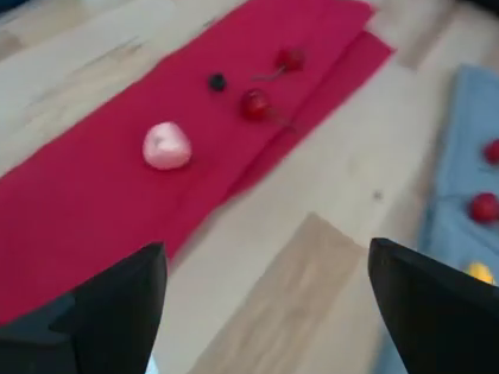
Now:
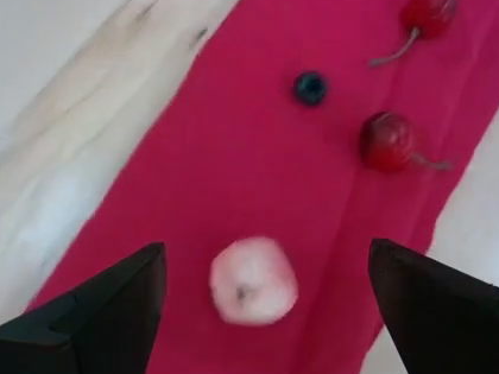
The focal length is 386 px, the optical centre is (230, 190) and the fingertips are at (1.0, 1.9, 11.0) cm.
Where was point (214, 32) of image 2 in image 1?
[170, 55]
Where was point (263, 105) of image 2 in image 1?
[190, 86]
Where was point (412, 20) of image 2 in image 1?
[281, 62]
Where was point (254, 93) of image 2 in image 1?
[187, 81]
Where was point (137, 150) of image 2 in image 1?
[118, 95]
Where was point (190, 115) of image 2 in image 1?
[150, 85]
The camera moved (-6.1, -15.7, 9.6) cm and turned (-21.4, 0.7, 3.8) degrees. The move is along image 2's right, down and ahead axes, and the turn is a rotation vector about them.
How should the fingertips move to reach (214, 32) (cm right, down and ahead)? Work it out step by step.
In image 1: (170, 55)
Lens distortion: small
Corrected for the turn = (170, 55) rotated by (21.4, -0.7, -3.8) degrees = (133, -136)
Shift in y = -136 - 32 = -168 px
Pixels from centre = -136 - 190 = -326 px
Depth = (focal length * move down - pixels from centre * move ahead) / shift = (386 * (-15.7) - (-326) * 9.6) / (-168) = (-6060.2 - (-3129.6)) / (-168) = -2930.6 / (-168) = 17.4 cm
Right of the camera = (x - centre x) * depth / focal length = (214 - 230) * 17.4 / 386 = -0.7 cm
Down from the camera = (y - centre y) * depth / focal length = (32 - 190) * 17.4 / 386 = -7.1 cm
Offset = (right, down, depth) - fingertips = (-0.7, -7.1, 17.4) - (1.0, 1.9, 11.0) = (-1.7, -9.0, 6.4) cm
Between the fingers? no
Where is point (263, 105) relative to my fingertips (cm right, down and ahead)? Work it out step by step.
In image 1: (190, 86)
Lens distortion: small
Corrected for the turn = (190, 86) rotated by (21.4, -0.7, -3.8) degrees = (163, -92)
Shift in y = -92 - 105 = -197 px
Pixels from centre = -92 - 190 = -282 px
Depth = (focal length * move down - pixels from centre * move ahead) / shift = (386 * (-15.7) - (-282) * 9.6) / (-197) = (-6060.2 - (-2707.2)) / (-197) = -3353 / (-197) = 17.0 cm
Right of the camera = (x - centre x) * depth / focal length = (263 - 230) * 17.0 / 386 = 1.5 cm
Down from the camera = (y - centre y) * depth / focal length = (105 - 190) * 17.0 / 386 = -3.7 cm
Offset = (right, down, depth) - fingertips = (1.5, -3.7, 17.0) - (1.0, 1.9, 11.0) = (0.5, -5.6, 6.0) cm
Between the fingers? no
